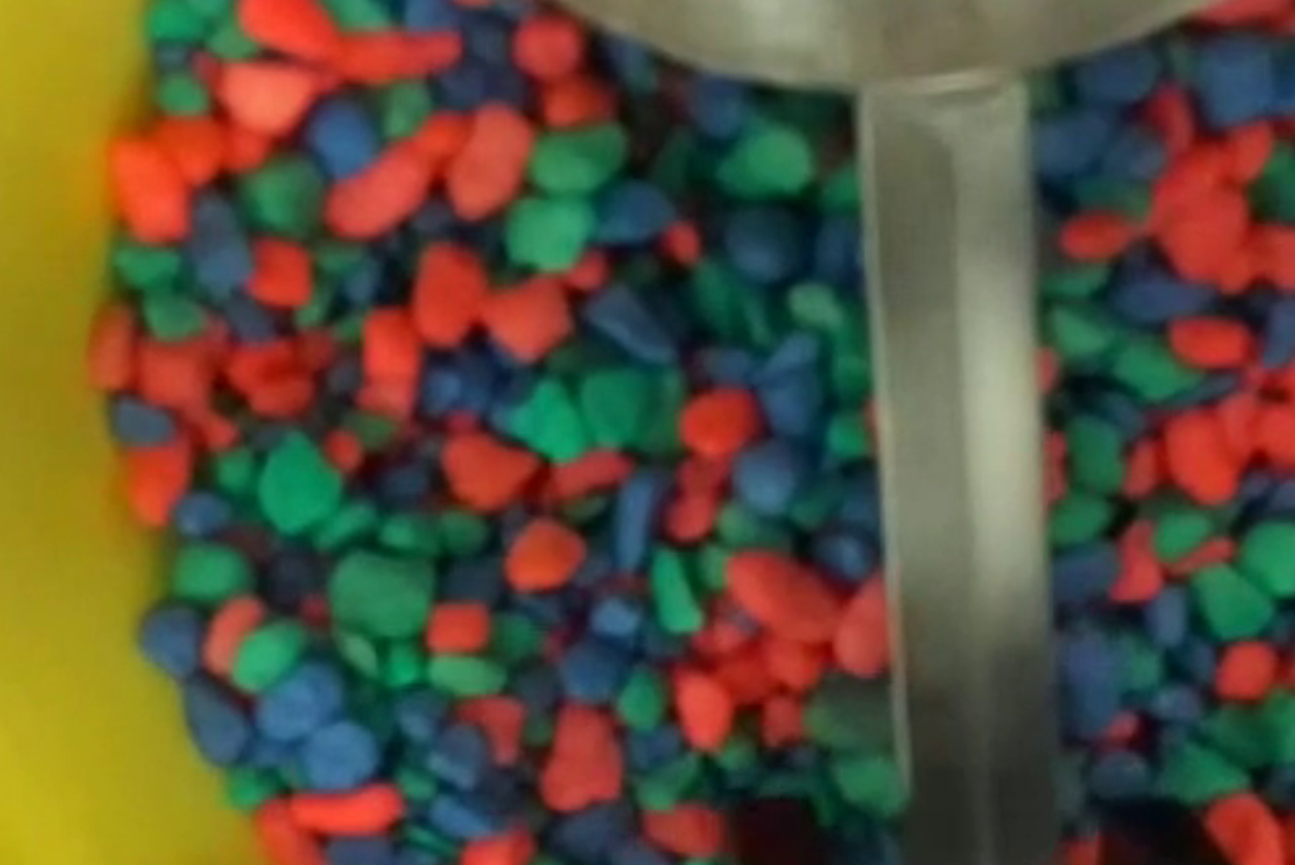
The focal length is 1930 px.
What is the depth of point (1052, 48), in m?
0.13
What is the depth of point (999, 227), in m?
0.14
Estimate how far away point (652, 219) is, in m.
0.16
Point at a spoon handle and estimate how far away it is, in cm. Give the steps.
Position in the image: (946, 148)
Edge pixels: (896, 714), (1053, 704)
Size in pixels = √((1053 - 896)² + (714 - 704)²) = 157 px
Real size ≈ 1.2 cm
Distance from the camera = focal length × real size / size in pixels = 1930 × 1.2 / 157 = 14.8 cm
